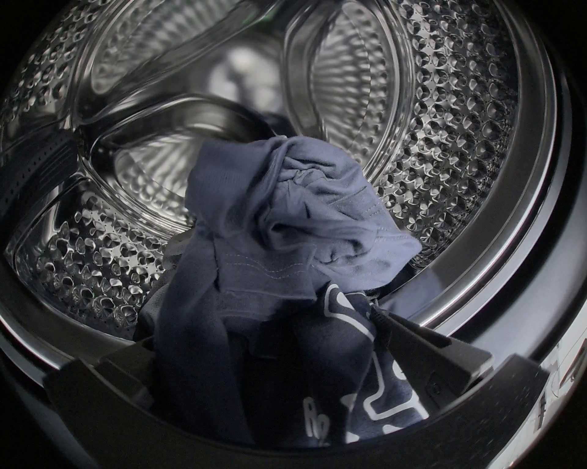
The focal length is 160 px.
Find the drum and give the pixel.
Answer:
(458, 123)

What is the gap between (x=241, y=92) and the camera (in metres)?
0.131

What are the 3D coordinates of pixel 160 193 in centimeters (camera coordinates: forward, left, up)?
(19.7, 20.4, 6.3)

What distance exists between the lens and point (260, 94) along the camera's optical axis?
0.138m

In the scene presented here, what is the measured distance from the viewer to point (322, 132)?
199 millimetres

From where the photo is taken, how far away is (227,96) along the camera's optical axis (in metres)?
0.130

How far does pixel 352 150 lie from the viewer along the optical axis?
9.53 inches

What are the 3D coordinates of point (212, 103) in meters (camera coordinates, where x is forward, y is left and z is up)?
(0.132, 0.088, 0.144)

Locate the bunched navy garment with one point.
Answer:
(293, 233)

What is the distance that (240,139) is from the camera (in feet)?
0.562

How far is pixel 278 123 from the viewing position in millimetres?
169

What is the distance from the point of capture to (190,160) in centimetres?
17.8
